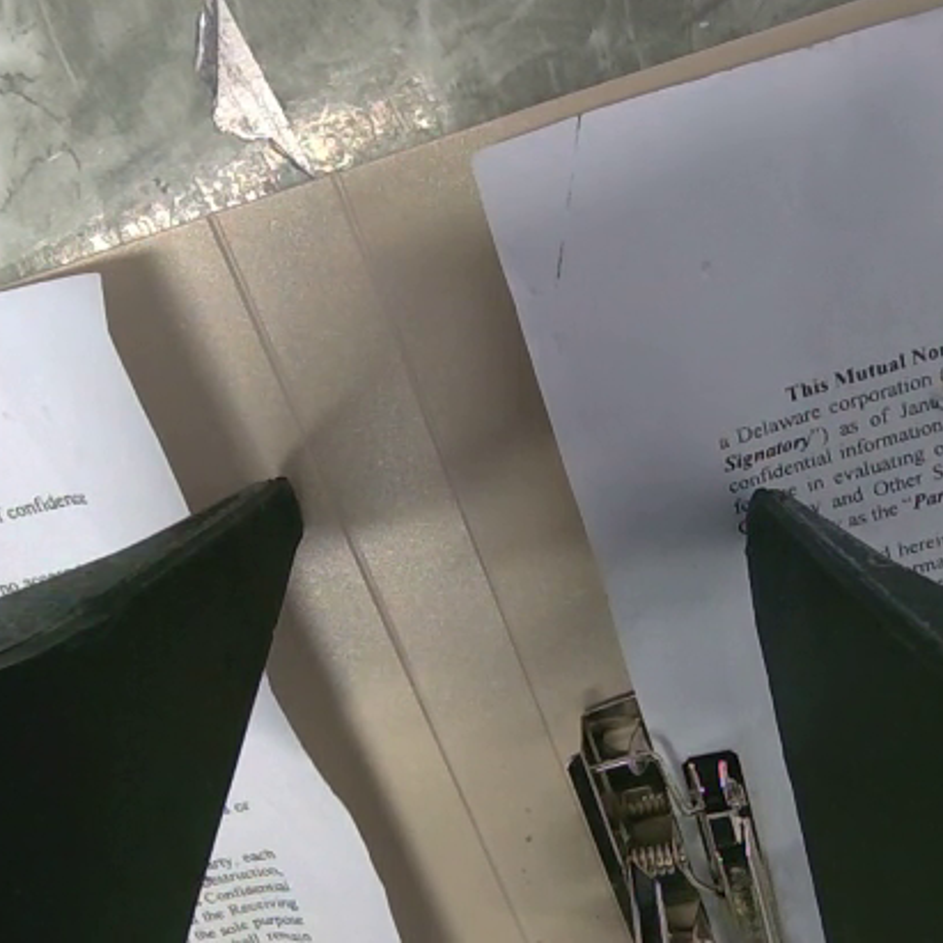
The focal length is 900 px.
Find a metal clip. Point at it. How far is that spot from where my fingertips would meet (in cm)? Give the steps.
Where the fingertips would meet: pixel (514, 505), depth ≈ 14.9 cm
Metal clip: pixel (677, 845), depth ≈ 17.4 cm
Ahead = object depth − fingertip depth = 17.4 − 14.9 = 2.5 cm
Right of the fingertips ≈ 3.1 cm
Down from the fingertips ≈ 7.0 cm
Total distance = √(ahead² + right² + down²) = √(2.5² + 3.1² + 7.0²) = 8.1 cm
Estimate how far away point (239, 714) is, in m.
0.127
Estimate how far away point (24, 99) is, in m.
0.131
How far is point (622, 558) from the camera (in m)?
0.153
